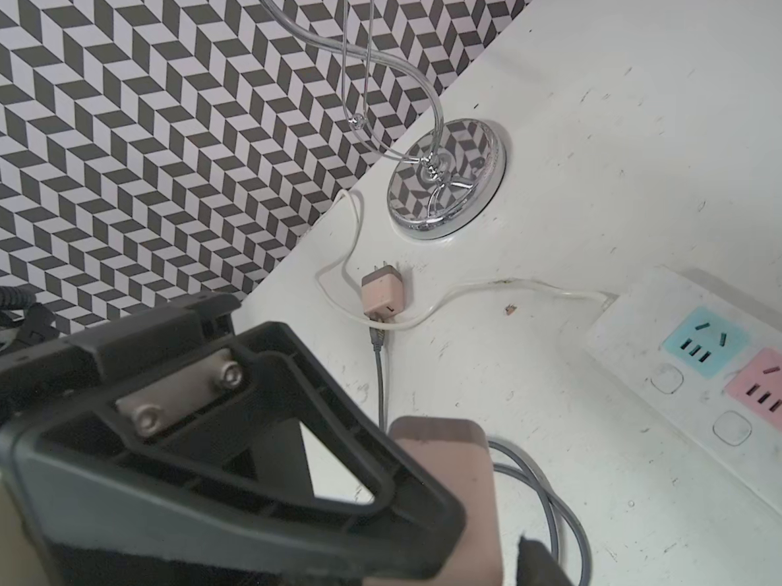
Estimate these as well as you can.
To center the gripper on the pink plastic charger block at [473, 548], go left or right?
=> Right, that's it.
